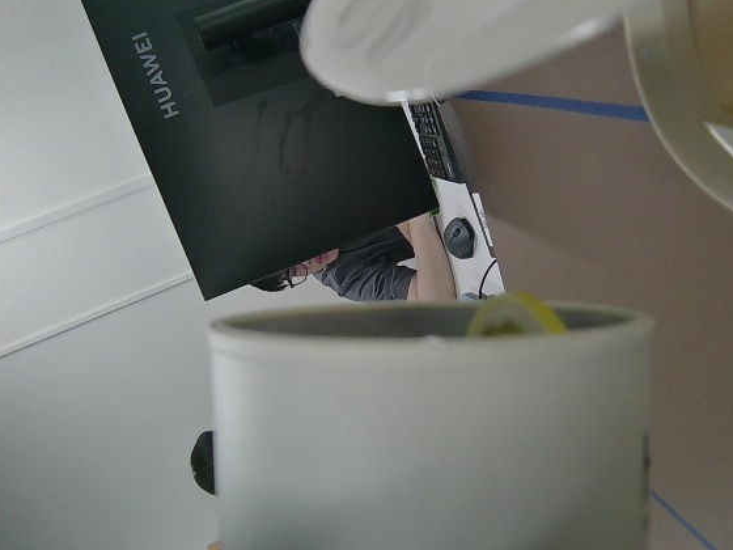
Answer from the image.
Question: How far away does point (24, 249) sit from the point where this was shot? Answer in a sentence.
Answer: Point (24, 249) has a depth from the camera of 2377 mm.

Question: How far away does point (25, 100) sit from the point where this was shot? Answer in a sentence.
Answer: Point (25, 100) has a depth from the camera of 2249 mm.

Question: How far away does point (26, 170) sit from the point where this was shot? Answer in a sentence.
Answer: Point (26, 170) has a depth from the camera of 2307 mm.

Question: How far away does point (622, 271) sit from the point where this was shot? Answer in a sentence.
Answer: Point (622, 271) has a depth from the camera of 493 mm.

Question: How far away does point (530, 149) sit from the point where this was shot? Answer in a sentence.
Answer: Point (530, 149) has a depth from the camera of 558 mm.

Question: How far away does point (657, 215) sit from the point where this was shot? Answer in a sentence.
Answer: Point (657, 215) has a depth from the camera of 421 mm.

